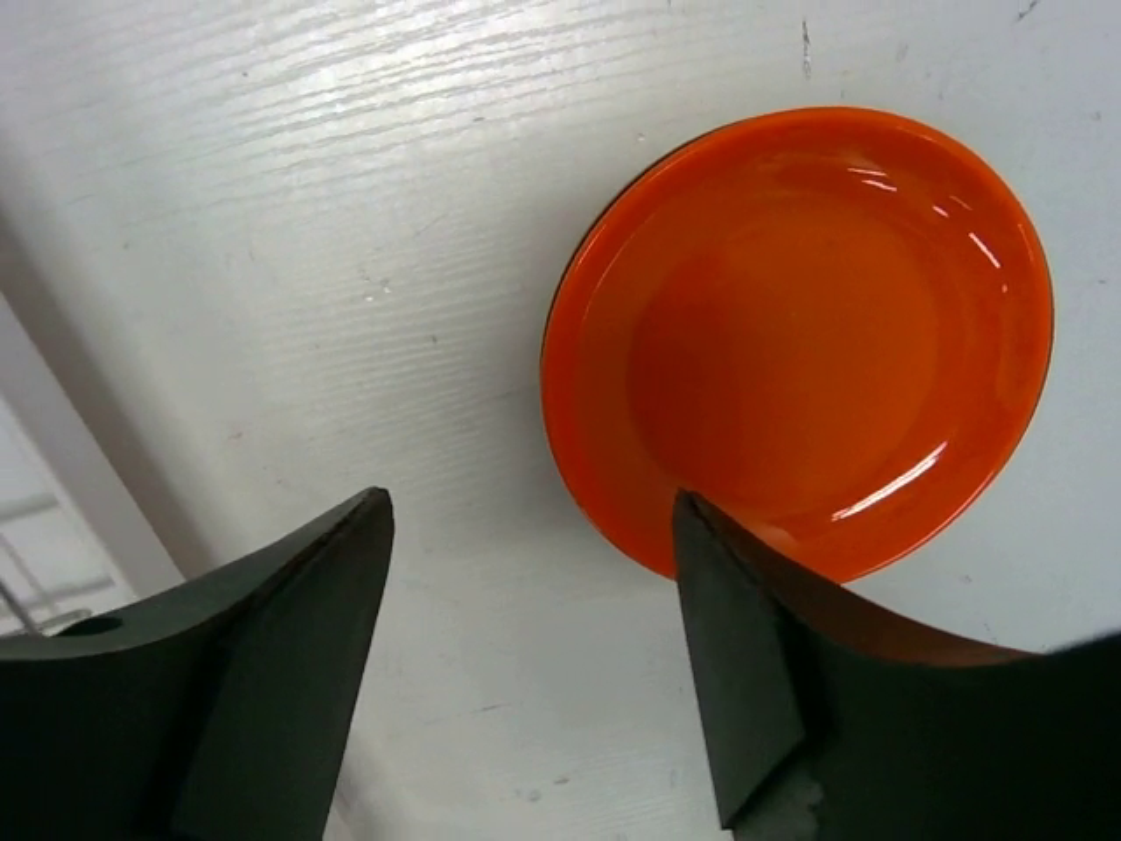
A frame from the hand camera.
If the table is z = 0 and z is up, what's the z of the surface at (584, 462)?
2.5 centimeters.
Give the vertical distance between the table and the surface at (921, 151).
2.9 centimeters.
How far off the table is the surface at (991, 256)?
2.5 centimeters.
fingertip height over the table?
8.7 centimeters.
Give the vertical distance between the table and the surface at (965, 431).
2.0 centimeters.
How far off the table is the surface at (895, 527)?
2.4 centimeters.
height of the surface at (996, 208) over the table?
3.1 centimeters.
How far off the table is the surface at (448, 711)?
0.0 centimeters.
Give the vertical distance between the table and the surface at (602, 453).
1.9 centimeters.
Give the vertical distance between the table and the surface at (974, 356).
1.7 centimeters.
